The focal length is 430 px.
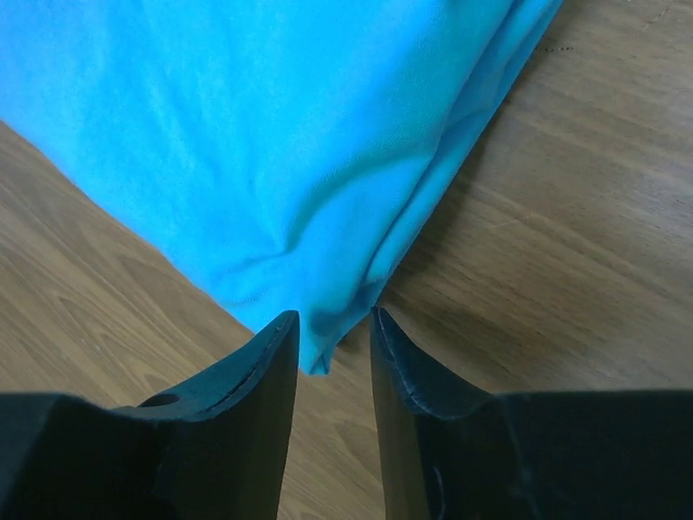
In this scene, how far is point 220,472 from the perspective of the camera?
6.1 cm

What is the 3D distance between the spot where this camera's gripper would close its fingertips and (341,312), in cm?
0.5

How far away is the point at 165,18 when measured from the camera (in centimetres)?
16.0

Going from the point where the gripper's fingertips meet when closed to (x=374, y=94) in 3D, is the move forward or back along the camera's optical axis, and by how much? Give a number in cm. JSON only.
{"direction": "back", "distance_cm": 3.2}

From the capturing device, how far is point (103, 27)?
0.563 ft

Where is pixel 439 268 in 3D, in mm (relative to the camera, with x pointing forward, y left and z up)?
(159, -34, -2)

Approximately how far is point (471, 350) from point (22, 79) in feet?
0.75

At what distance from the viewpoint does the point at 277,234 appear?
15.1cm

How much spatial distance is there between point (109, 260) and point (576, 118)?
9.90 inches

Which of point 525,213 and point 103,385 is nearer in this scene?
point 525,213

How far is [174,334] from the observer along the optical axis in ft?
0.80

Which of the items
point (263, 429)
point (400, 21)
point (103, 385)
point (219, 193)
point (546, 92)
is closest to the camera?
point (263, 429)

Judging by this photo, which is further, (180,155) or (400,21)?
(180,155)

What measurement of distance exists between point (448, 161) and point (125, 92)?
13.4cm

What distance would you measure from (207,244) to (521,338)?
0.401ft

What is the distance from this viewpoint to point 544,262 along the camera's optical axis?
0.14 metres

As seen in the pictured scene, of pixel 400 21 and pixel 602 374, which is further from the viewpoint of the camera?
pixel 602 374

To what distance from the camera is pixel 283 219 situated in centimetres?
14.6

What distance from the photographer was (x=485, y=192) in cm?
14.5

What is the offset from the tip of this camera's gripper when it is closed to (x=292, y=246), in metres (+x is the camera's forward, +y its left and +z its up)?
(0.002, 0.014, 0.025)

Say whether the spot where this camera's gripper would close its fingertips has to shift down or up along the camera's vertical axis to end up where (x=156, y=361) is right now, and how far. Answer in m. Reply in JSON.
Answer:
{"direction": "down", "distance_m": 0.040}

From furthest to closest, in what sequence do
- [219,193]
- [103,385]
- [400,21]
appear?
[103,385]
[219,193]
[400,21]

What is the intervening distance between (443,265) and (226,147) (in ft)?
0.30

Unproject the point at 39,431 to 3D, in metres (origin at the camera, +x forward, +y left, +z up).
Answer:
(0.032, 0.024, -0.013)

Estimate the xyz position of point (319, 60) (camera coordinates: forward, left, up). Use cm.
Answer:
(12.8, 0.9, 6.1)

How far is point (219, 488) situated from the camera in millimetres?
63

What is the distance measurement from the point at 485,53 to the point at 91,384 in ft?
1.06
